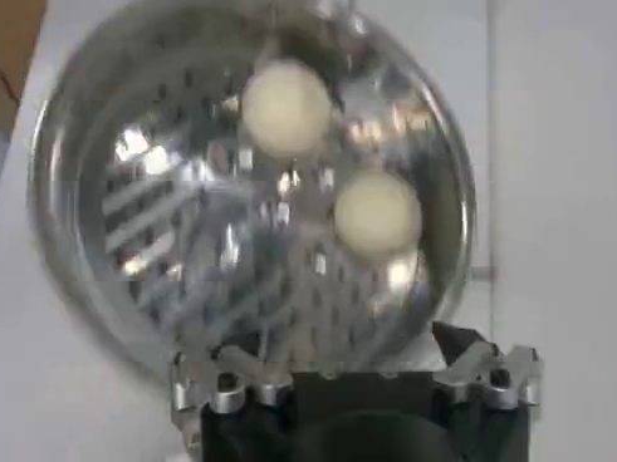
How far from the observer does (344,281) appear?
13.75 inches

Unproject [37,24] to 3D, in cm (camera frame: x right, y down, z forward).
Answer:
(-78.5, -59.8, 125.4)

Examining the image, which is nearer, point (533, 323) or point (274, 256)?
point (274, 256)

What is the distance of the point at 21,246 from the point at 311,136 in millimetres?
302

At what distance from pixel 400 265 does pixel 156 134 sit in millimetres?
221

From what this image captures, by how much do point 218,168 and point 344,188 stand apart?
106 mm

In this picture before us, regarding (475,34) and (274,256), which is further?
(475,34)

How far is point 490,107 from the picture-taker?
24.39 inches

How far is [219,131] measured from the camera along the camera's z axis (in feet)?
1.14

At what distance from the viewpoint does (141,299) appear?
303mm

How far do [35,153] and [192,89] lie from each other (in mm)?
144

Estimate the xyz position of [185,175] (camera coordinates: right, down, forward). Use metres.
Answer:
(-0.095, -0.043, 0.331)

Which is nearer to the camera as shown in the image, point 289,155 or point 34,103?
point 289,155

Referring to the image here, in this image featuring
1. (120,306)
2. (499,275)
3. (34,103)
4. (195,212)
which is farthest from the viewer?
(499,275)

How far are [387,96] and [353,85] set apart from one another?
0.107 feet

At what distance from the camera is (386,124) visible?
37.1 cm

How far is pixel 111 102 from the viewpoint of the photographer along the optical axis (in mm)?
317

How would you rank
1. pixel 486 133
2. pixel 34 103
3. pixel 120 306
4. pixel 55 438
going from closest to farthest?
1. pixel 120 306
2. pixel 55 438
3. pixel 34 103
4. pixel 486 133

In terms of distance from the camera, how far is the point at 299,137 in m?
0.33

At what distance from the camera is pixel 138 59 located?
0.31 metres

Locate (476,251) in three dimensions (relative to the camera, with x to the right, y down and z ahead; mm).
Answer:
(234, 29, 565)

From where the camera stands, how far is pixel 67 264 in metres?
0.24

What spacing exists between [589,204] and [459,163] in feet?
0.78
